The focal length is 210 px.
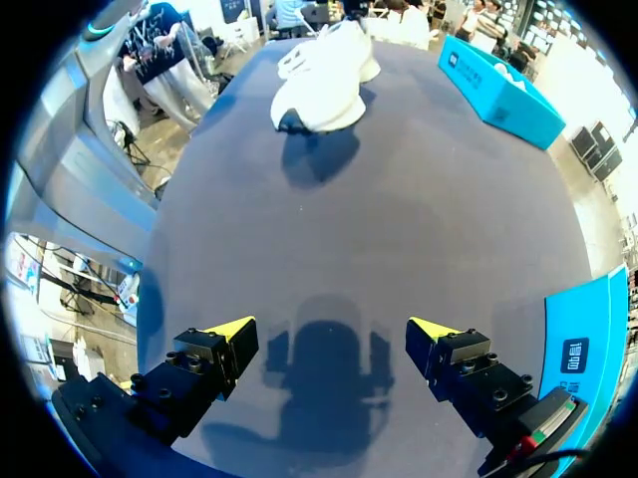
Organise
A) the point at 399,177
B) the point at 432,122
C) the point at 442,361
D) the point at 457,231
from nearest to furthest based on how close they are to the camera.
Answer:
the point at 442,361 < the point at 457,231 < the point at 399,177 < the point at 432,122

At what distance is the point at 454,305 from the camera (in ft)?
0.690

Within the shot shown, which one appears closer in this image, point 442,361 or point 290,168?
point 442,361

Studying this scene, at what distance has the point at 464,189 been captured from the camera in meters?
0.266

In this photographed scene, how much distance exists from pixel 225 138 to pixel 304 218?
0.748 ft

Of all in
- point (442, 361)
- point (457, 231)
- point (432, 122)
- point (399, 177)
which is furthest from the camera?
point (432, 122)

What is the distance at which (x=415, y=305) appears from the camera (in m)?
0.212

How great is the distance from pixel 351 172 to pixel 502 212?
25.5 centimetres

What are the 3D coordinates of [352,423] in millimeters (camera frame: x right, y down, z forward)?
(21, 194, 165)

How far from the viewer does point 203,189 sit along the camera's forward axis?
264 millimetres

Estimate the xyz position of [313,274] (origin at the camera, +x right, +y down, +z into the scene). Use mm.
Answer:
(-21, 32, 224)

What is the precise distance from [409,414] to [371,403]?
50 mm

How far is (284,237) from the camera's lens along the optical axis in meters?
0.238

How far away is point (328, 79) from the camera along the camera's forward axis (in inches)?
6.71

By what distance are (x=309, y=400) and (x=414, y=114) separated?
481 mm

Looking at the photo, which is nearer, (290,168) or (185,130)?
(290,168)

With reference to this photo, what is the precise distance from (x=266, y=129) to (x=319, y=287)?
27.4 centimetres

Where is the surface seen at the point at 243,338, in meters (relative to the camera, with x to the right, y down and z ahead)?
(-0.043, 0.045, 0.088)

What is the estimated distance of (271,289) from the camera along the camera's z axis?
8.57 inches

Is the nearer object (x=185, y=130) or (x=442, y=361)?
(x=442, y=361)

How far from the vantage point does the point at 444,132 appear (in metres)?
0.311

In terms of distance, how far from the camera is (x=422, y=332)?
3.41 inches

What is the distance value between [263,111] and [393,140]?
0.248 m
